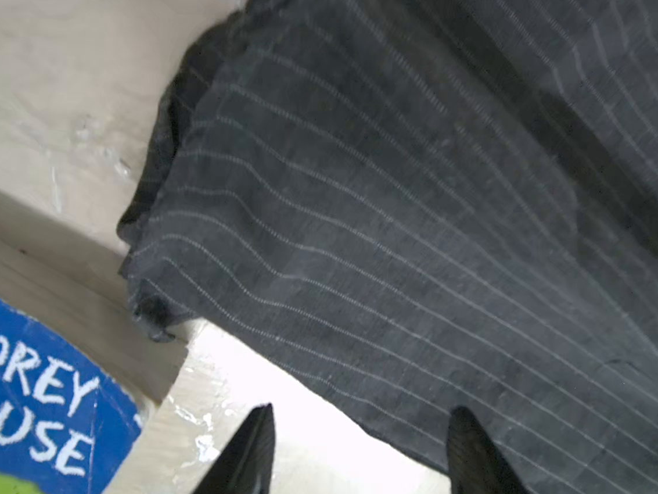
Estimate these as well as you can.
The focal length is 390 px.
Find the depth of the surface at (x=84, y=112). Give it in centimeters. 16.1 cm
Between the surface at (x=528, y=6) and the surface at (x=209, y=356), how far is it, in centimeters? 21.1 cm
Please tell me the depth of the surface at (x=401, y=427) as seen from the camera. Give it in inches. 7.4 in
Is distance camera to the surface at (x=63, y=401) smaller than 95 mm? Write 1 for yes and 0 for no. 0
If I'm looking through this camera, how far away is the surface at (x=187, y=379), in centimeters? 19.9 cm
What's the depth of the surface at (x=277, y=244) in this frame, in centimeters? 13.5 cm
